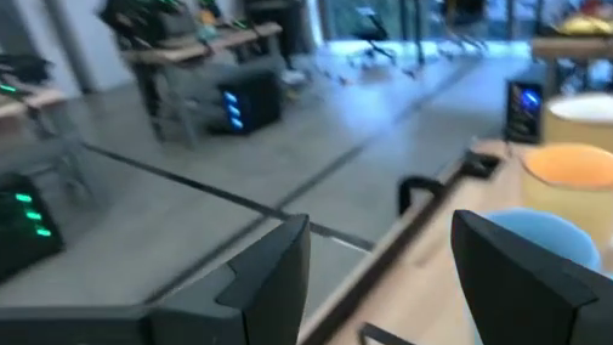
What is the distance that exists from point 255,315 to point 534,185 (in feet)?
1.111

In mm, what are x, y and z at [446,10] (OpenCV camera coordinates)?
(1703, -1976, 4588)

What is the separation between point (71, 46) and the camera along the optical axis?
515.2cm

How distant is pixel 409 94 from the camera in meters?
4.024

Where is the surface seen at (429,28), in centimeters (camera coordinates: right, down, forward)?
(161.2, -188.7, 497.2)

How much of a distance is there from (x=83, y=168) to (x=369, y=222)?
1.869 metres

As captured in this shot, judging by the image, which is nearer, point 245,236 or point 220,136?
point 245,236

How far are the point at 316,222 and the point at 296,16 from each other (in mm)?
3134

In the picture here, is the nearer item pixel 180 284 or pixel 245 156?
pixel 180 284

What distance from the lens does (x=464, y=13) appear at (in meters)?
4.558

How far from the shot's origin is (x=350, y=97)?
4.186m

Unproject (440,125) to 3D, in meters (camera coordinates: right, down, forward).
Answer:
(1.105, -0.385, 3.151)

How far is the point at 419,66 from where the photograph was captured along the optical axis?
4907 mm

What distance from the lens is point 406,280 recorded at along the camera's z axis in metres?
0.590

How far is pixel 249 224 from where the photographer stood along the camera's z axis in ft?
7.649

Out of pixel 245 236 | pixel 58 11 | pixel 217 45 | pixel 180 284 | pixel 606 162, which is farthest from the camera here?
pixel 58 11

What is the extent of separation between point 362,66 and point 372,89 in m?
1.022

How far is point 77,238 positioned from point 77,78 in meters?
3.592

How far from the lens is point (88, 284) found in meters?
2.090

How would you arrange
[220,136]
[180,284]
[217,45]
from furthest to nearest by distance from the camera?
[220,136]
[217,45]
[180,284]

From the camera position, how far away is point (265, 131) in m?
3.651

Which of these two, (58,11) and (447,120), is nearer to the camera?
(447,120)

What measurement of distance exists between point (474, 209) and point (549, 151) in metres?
0.361
